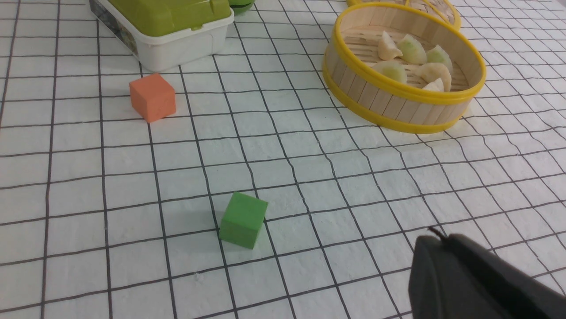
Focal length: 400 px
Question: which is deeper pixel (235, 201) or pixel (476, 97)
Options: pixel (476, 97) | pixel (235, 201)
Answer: pixel (476, 97)

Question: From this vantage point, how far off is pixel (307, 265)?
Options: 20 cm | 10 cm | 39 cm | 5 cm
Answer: 39 cm

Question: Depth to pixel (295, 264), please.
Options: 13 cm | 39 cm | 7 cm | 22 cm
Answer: 39 cm

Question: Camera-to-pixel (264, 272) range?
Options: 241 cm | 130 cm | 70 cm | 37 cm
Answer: 37 cm

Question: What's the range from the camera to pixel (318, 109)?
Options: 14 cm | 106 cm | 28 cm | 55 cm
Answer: 55 cm

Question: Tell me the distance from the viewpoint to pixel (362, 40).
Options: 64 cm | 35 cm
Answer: 64 cm

